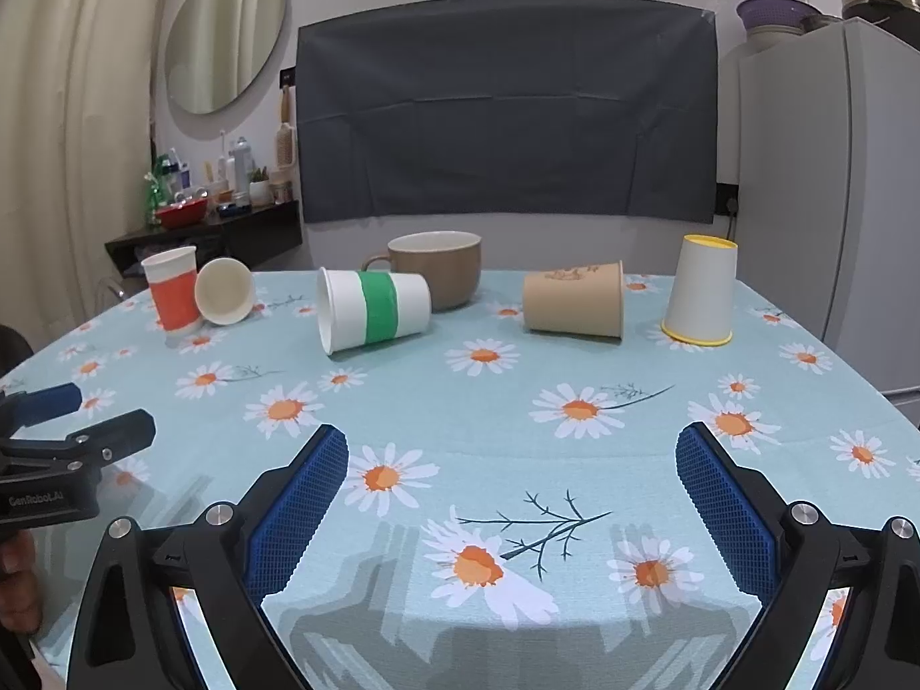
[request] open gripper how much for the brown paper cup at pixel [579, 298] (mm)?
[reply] 57 millimetres
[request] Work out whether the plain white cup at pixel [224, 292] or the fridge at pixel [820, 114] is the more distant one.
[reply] the fridge
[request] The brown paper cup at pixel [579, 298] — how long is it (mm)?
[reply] 85 millimetres
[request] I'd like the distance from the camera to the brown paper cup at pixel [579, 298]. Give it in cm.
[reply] 33.9 centimetres
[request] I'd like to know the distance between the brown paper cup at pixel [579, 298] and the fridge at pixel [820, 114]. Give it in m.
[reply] 0.694 metres
